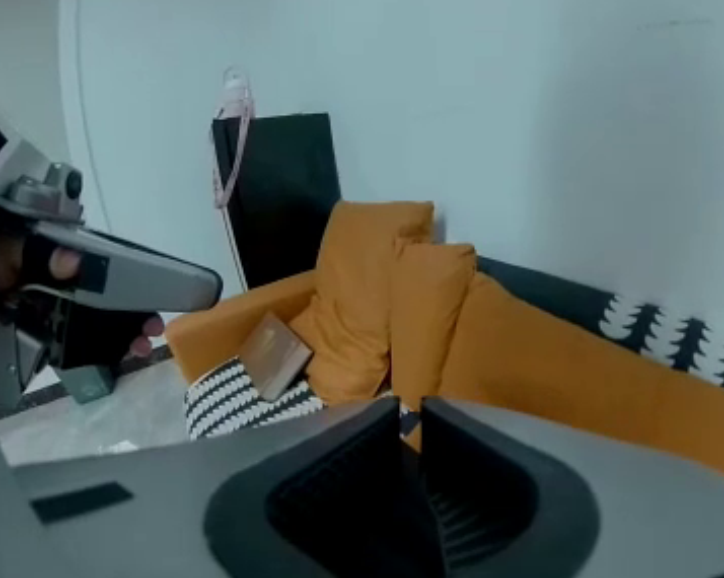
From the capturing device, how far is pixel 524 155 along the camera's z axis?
0.410 m

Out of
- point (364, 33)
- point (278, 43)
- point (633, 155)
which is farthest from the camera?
point (278, 43)

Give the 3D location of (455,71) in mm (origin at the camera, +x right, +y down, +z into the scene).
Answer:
(164, -399, 457)

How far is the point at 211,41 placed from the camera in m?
1.164

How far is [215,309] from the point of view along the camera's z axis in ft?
2.827

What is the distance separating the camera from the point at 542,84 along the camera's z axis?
33.1cm

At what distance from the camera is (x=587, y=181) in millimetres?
337

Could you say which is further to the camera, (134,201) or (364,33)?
(134,201)

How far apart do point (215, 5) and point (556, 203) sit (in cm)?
179.6

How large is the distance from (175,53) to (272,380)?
5.041 ft

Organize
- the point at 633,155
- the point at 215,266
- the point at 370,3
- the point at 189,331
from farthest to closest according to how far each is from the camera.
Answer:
the point at 215,266 > the point at 189,331 > the point at 370,3 > the point at 633,155

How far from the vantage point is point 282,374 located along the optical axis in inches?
28.50

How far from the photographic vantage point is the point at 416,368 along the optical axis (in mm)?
564

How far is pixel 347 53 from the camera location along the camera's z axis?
0.735m

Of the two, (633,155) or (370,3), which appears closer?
(633,155)

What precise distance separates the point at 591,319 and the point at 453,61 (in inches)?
19.80

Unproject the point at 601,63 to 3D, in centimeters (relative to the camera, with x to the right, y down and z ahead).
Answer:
(29.9, -27.9, 24.8)

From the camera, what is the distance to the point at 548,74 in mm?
316

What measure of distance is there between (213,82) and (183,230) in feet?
2.439

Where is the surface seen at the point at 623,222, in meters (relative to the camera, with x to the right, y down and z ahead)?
(0.346, -0.079, 0.311)

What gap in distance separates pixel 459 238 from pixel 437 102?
290 mm

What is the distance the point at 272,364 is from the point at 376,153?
611 mm

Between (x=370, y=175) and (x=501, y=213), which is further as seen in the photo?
(x=370, y=175)
